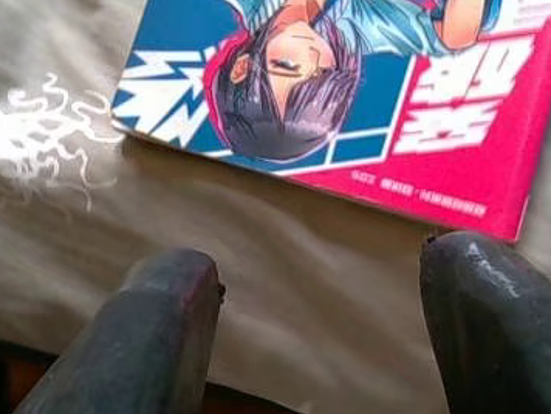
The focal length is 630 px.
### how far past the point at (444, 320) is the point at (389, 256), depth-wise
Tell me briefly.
13.3 cm.

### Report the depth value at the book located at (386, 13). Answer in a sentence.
I'd say 22.2 cm.

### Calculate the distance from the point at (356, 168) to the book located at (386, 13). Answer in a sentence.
It's about 5.7 cm.

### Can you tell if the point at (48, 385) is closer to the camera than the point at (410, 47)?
yes

